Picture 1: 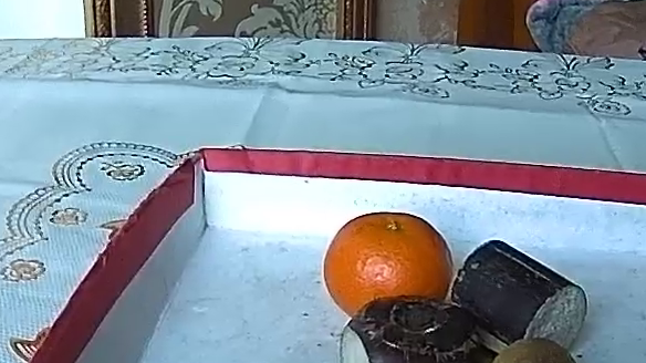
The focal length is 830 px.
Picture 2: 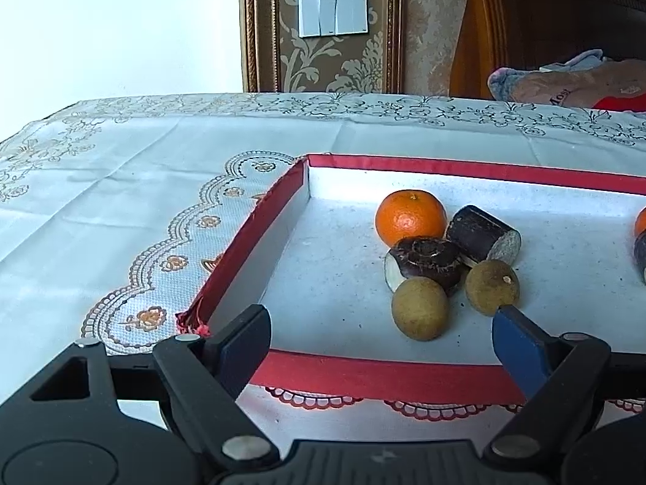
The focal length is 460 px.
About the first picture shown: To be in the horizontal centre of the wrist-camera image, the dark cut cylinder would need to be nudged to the left.
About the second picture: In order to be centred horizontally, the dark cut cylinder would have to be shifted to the left.
